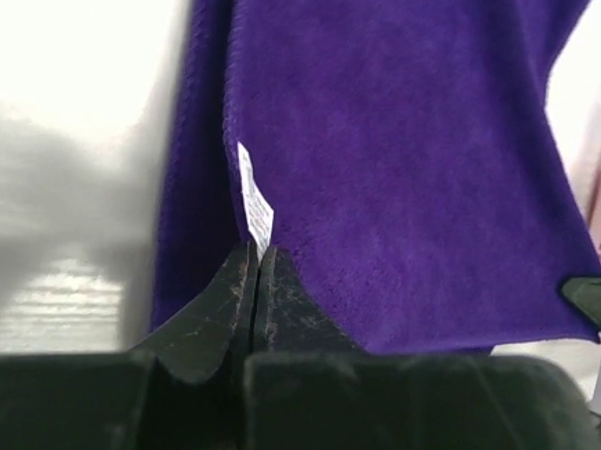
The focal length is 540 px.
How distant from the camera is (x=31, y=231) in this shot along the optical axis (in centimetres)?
14.0

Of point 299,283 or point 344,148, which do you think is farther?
point 344,148

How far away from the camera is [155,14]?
153 millimetres

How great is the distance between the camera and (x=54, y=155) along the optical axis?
141 mm

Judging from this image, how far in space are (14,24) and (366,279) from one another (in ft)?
0.516

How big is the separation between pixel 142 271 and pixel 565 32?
0.315 meters

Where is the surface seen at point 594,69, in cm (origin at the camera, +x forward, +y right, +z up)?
(46.1, 25.2, 13.3)

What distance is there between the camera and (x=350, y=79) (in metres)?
0.215

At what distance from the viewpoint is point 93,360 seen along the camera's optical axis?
34mm

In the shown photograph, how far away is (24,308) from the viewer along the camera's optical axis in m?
0.144

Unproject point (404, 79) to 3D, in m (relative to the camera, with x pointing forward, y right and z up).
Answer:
(0.240, 0.046, 0.065)

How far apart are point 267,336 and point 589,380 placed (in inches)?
27.81

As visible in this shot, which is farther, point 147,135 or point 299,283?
point 147,135

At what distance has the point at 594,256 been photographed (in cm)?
33.8

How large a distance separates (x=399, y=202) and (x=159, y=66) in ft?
0.418

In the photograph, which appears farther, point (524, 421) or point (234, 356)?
point (234, 356)

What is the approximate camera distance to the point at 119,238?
0.526 ft
